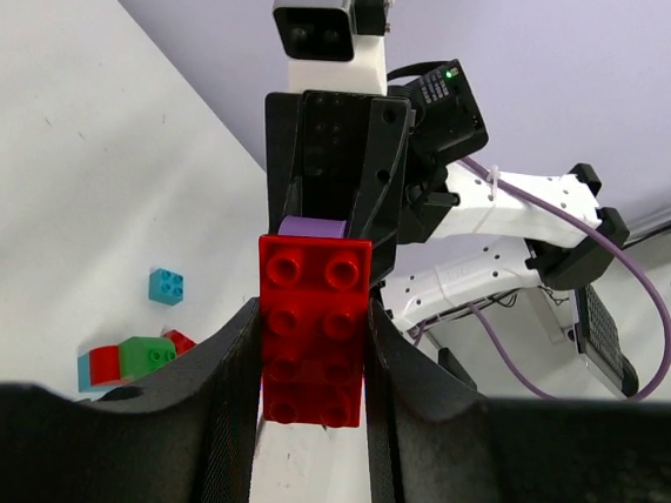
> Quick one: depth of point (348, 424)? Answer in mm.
Around 141 mm.
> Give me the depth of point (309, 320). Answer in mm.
Close to 131 mm.
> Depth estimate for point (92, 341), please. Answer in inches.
Roughly 16.8 in.
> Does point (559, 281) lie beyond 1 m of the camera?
no
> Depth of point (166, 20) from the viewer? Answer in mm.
Point (166, 20) sits about 725 mm away.
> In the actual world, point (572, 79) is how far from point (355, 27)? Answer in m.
They're about 0.581 m apart.
